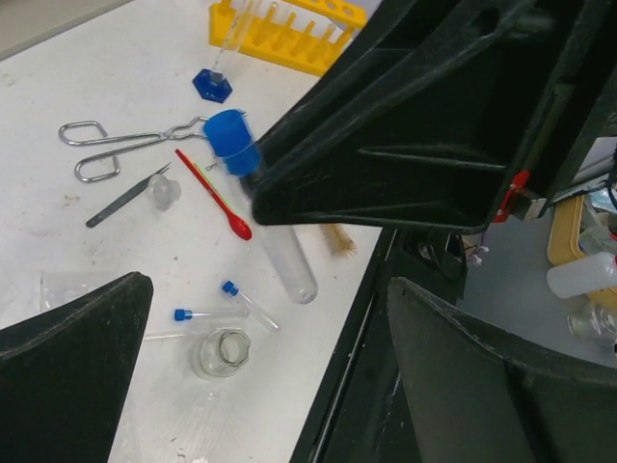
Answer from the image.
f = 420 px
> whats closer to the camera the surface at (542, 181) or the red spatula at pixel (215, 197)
That's the surface at (542, 181).
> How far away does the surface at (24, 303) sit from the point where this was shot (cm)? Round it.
That's 37 cm.
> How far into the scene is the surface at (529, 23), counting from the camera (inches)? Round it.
4 in from the camera.
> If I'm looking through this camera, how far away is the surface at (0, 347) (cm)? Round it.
Roughly 8 cm.
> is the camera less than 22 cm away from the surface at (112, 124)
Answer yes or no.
No.
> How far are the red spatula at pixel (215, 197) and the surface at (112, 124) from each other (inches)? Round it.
I get 6 in.
